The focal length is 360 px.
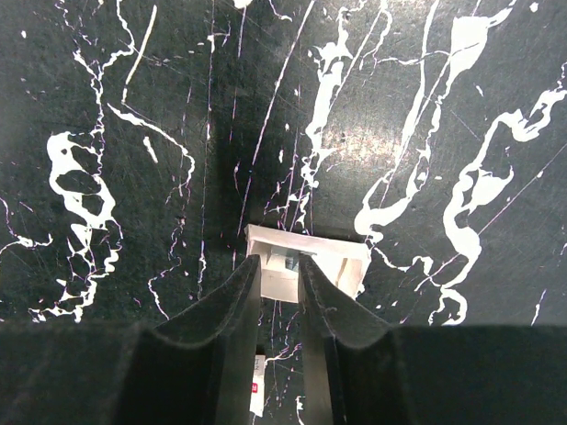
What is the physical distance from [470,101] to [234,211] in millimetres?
104

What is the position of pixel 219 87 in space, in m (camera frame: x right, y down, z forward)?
(-0.024, -0.046, 0.133)

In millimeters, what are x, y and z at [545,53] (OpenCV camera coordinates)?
(95, -57, 130)

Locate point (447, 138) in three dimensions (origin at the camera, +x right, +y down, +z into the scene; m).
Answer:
(0.066, -0.030, 0.144)

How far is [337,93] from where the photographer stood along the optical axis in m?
0.135

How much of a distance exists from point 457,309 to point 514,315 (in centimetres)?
3.3

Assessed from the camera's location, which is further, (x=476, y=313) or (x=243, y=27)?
(x=476, y=313)

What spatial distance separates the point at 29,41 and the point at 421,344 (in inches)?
6.02

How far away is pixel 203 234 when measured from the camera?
0.163m

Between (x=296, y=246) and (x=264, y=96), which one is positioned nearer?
(x=264, y=96)

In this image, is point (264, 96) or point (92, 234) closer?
point (264, 96)

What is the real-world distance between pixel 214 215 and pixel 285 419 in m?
0.159

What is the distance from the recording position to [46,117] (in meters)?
0.136

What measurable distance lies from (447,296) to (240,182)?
0.403 feet

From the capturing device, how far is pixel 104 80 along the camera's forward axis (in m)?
0.130

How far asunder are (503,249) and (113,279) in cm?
18.9

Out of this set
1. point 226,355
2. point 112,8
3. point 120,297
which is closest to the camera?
point 226,355

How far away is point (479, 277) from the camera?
18.0 cm

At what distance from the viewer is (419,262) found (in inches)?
6.86

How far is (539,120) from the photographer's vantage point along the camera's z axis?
142mm

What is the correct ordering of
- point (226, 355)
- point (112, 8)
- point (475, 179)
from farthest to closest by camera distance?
point (475, 179), point (112, 8), point (226, 355)

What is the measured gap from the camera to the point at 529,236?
0.552 ft

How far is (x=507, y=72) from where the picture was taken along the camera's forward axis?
13.3cm
